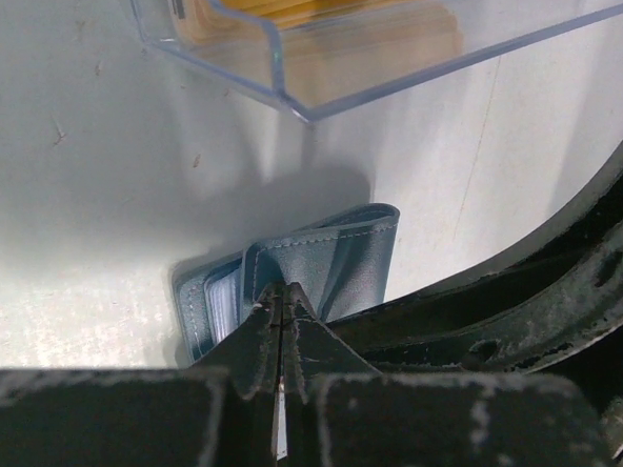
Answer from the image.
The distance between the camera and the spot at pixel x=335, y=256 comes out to 6.4 inches.
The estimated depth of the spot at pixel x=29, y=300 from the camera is 4.5 inches.
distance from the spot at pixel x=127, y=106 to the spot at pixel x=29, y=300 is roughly 2.2 inches
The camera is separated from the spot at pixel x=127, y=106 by 4.3 inches.
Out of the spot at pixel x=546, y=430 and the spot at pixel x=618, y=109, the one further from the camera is the spot at pixel x=618, y=109.
